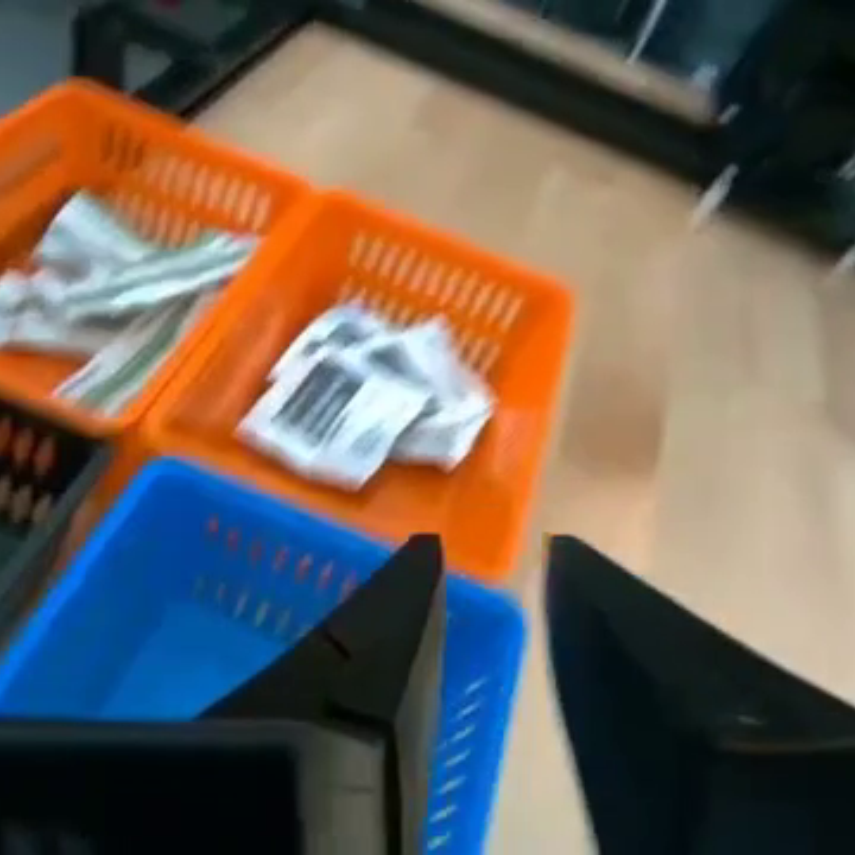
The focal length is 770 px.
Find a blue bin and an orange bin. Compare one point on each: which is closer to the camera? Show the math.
Blue bin: pixel (210, 571), depth ≈ 23.2 cm
Orange bin: pixel (352, 252), depth ≈ 32.4 cm
Compare the depths: 23.2 < 32.4
Answer: blue bin
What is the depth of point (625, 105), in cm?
54.7
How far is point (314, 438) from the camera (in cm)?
28.5
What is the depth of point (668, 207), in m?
0.51
